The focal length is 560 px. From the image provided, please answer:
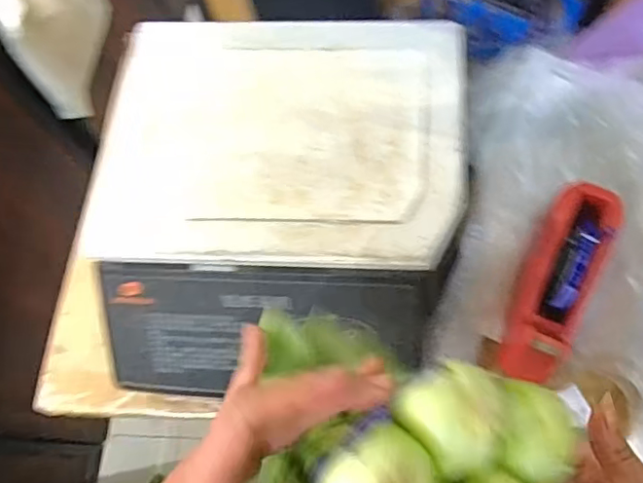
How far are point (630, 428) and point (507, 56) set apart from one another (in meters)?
0.449

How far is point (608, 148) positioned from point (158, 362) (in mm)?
583

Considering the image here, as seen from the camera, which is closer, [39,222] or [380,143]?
[380,143]

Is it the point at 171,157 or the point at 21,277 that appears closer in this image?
the point at 171,157

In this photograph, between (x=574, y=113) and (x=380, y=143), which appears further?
(x=574, y=113)

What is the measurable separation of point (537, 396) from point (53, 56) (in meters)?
1.073

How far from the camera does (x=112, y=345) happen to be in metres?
0.610

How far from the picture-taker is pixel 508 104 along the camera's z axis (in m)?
0.690

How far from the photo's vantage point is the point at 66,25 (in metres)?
1.082

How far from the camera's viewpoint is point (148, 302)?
0.578 metres

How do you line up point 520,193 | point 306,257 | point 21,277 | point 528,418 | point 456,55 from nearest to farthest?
point 528,418, point 306,257, point 456,55, point 520,193, point 21,277

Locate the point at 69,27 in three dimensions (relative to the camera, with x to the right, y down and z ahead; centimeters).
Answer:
(-47.3, -40.6, 109.3)

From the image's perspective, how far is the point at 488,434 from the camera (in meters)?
0.224

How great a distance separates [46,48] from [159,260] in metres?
0.693

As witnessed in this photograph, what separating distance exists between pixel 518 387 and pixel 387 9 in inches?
23.57

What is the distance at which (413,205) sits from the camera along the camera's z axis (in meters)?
0.519

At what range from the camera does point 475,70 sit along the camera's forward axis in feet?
2.219

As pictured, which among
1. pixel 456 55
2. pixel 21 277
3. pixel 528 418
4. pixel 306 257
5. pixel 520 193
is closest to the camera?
pixel 528 418

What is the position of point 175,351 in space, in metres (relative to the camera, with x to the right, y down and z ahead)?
(-0.148, 0.111, 0.602)

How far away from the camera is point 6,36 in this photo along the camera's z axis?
0.965 meters

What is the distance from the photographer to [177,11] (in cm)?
158.1

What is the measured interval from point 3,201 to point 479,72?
807 millimetres

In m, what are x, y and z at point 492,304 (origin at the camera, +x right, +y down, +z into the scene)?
(0.194, 0.070, 0.625)
